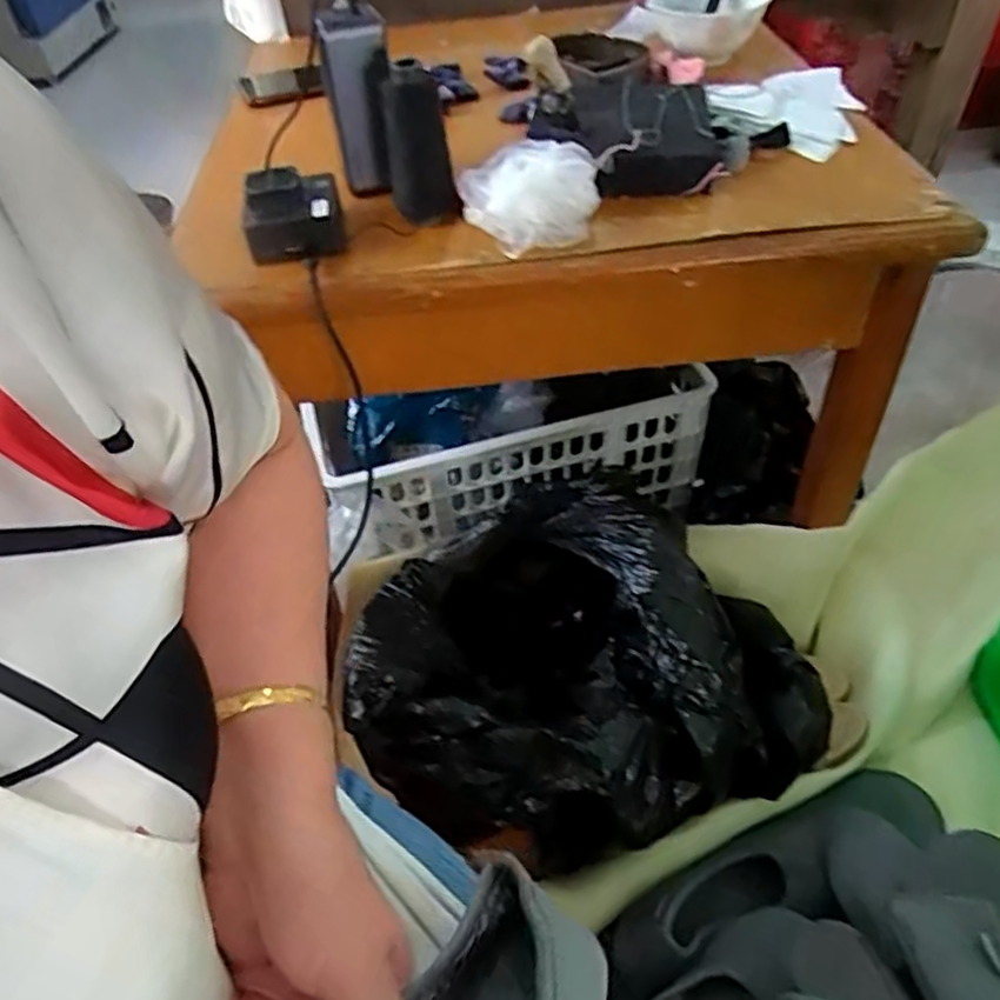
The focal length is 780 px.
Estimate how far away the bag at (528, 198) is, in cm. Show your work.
Endpoints: (460, 198), (600, 198)
Physical size ≈ 10.4 cm
Size in pixels = 600 - 460 = 140 px
Distance from the camera = focal length * physical size / size in pixels = 780 * 10.4 / 140 = 57.9 cm
